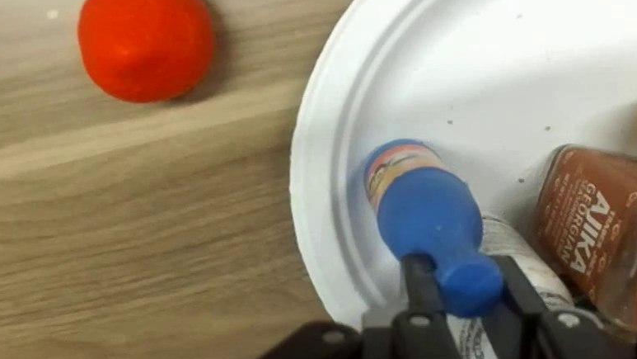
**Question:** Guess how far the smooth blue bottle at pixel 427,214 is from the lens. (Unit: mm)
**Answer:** 173 mm.

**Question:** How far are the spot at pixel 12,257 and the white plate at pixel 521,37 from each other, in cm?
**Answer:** 23.1 cm.

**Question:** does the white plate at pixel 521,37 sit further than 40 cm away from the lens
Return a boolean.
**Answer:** False

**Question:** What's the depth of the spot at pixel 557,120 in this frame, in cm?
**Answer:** 24.5 cm.

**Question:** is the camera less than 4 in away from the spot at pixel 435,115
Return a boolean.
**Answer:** False

